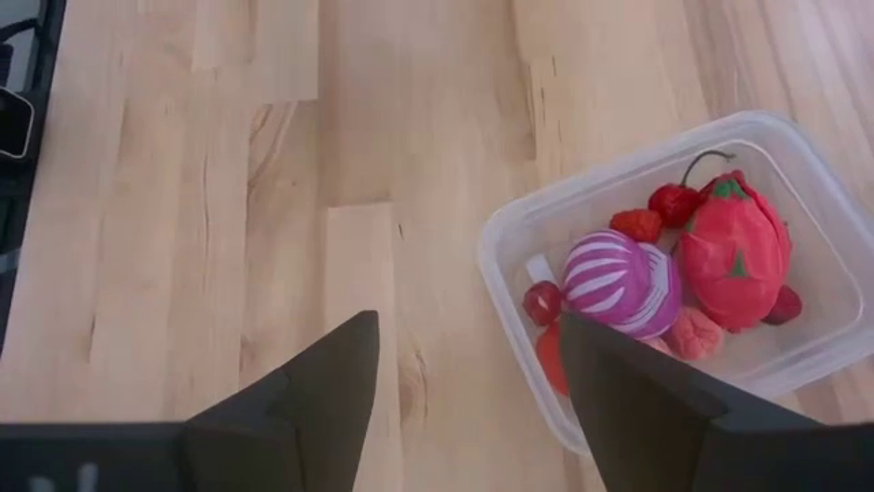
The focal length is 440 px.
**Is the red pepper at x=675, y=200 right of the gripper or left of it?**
Right.

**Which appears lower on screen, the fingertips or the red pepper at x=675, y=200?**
The fingertips.

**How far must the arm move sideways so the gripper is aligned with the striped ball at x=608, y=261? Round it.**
Right by 7 cm.

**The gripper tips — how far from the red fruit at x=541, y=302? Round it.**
13 cm.

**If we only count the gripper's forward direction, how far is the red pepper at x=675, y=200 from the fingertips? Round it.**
14 cm.

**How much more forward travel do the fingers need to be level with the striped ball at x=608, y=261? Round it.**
10 cm.

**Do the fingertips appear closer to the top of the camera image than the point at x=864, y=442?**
Yes.

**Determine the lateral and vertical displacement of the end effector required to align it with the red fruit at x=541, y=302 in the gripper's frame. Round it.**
Right by 5 cm; down by 5 cm.

